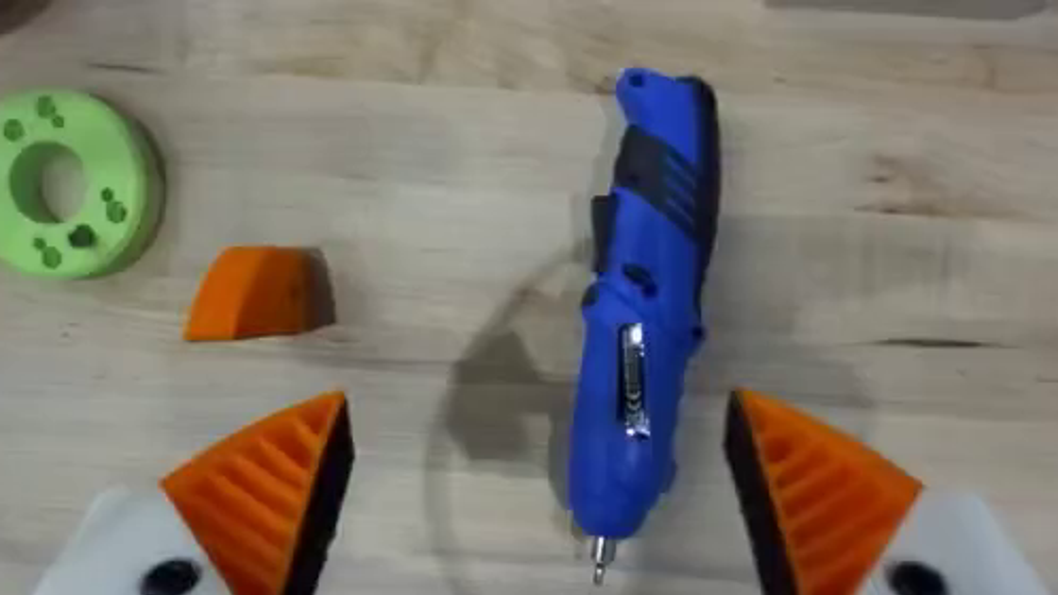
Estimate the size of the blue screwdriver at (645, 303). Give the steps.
Physical span ≈ 19.8 cm
Opposite edges: (624, 538), (666, 75)
Span in the image = sqrt((666 - 624)^2 + (538 - 75)^2) = 465 px
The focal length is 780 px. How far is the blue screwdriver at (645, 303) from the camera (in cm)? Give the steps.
Depth = focal length * physical span / span in the image = 780 * 19.8 / 465 = 33.2 cm
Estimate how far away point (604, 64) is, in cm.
35.8
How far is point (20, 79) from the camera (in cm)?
37.5
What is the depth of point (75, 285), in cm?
38.2
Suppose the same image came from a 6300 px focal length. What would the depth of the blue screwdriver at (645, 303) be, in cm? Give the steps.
Depth = focal length * physical span / span in the image = 6300 * 19.8 / 465 = 268.3 cm
